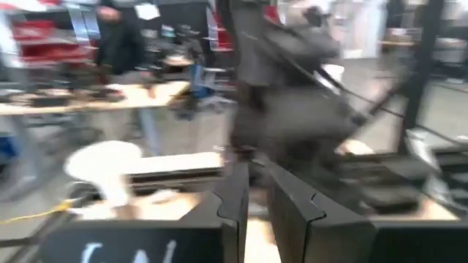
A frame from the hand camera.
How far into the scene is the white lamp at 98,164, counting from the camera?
Roughly 352 millimeters.
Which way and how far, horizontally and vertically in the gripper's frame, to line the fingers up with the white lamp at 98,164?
Left 217 millimeters and down 108 millimeters.
